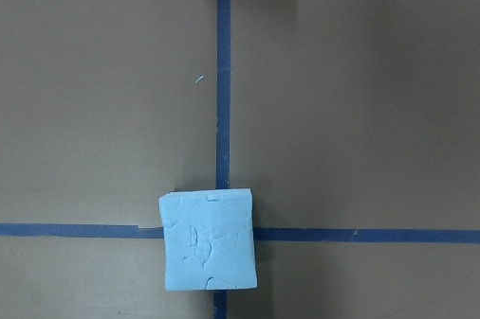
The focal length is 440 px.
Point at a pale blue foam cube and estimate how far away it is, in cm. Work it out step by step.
Location: (210, 255)
Endpoints: (205, 191), (210, 289)
Size in the image = √((210 - 205)² + (289 - 191)²) = 98 px
Real size ≈ 6.2 cm
Depth = focal length × real size / size in the image = 440 × 6.2 / 98 = 27.8 cm
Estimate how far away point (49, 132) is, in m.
0.328
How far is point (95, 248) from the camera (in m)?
0.338
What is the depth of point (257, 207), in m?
0.330
